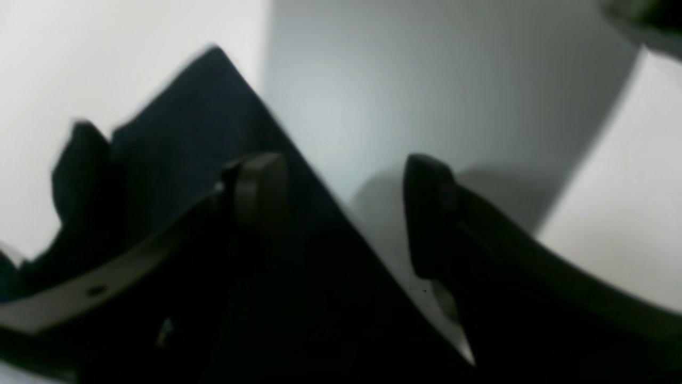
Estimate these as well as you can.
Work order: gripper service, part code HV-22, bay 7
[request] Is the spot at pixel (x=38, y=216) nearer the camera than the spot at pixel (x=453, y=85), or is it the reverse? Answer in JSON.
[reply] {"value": "spot at pixel (x=453, y=85)"}
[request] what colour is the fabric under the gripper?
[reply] The fabric is very dark, black or close to it.
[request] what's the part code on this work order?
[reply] HV-22
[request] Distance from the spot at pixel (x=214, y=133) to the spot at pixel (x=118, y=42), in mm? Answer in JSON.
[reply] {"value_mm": 132}
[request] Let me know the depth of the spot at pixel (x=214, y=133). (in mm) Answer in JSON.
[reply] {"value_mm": 171}
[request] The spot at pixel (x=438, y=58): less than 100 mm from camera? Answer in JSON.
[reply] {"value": false}
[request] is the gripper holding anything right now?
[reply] No, the fingers are apart with nothing clearly gripped between them, just dark fabric close by.
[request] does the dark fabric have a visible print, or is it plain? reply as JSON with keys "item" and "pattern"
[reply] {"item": "dark fabric", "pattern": "plain"}
